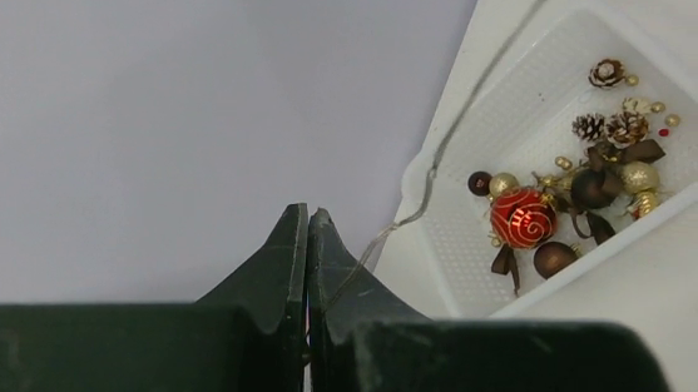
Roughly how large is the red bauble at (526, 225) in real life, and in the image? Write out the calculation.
Real span ≈ 7.1 cm
Edge pixels: (509, 190), (536, 245)
Span in pixels = √((536 − 509)² + (245 − 190)²) = 61 px
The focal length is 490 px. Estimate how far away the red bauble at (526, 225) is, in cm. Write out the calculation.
Distance from the camera = focal length × real span / span in pixels = 490 × 7.1 / 61 = 57.0 cm
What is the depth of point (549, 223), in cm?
57.3
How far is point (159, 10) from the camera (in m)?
0.65
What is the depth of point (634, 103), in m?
0.56
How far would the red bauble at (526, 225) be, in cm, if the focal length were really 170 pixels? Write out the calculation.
Distance from the camera = focal length × real span / span in pixels = 170 × 7.1 / 61 = 19.8 cm
